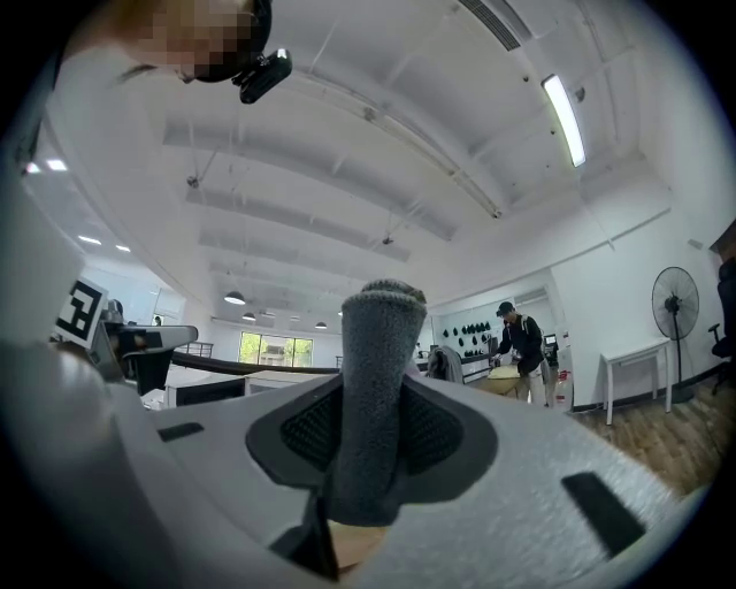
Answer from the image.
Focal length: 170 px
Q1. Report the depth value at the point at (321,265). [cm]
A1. 479.7 centimetres

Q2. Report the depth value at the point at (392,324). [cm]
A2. 8.4 centimetres

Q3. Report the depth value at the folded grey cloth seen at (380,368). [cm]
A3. 8.4 centimetres

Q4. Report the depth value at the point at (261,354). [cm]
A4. 566.1 centimetres

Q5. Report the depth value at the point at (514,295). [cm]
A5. 361.9 centimetres

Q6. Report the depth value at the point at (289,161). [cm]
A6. 203.6 centimetres

